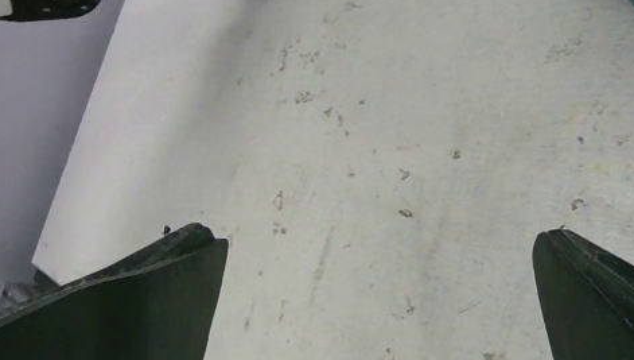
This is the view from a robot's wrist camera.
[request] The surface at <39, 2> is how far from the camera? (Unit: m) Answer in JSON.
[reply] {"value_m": 0.435}
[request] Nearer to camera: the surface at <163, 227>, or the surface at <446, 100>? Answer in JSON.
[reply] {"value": "surface at <446, 100>"}
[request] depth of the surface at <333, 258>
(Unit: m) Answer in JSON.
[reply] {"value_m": 0.368}
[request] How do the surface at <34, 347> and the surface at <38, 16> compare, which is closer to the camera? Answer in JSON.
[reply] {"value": "surface at <34, 347>"}
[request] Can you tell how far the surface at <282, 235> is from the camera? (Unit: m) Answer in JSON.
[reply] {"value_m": 0.414}
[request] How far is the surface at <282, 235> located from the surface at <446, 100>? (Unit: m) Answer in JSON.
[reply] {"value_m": 0.153}
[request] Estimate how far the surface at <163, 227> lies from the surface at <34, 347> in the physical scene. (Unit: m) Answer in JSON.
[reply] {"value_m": 0.475}
